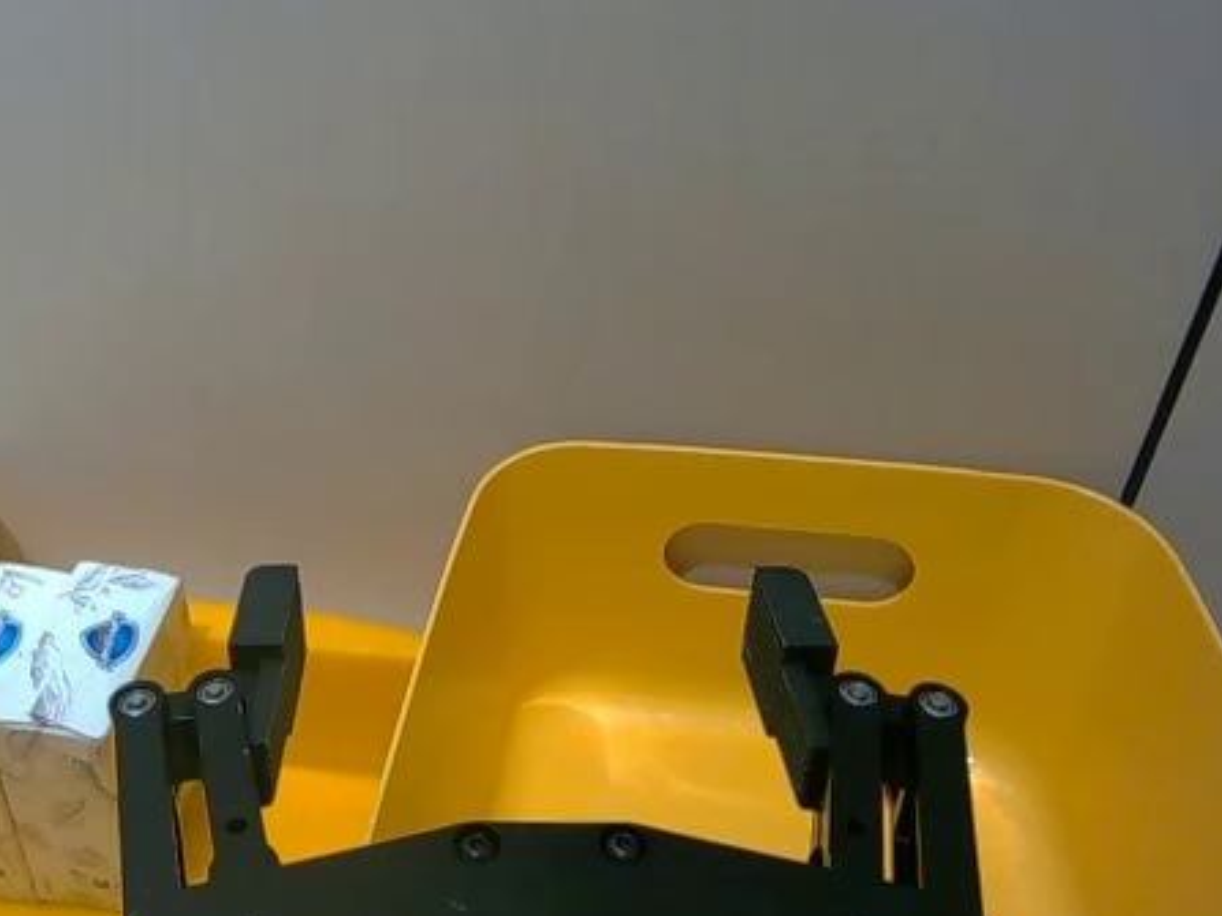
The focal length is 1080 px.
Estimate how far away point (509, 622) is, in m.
0.374
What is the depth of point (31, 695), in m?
0.296
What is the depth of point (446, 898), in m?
0.116
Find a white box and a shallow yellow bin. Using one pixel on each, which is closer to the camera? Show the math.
White box: pixel (118, 630), depth ≈ 31.4 cm
Shallow yellow bin: pixel (1157, 892), depth ≈ 28.3 cm
Compare the depths: 28.3 < 31.4
Answer: shallow yellow bin
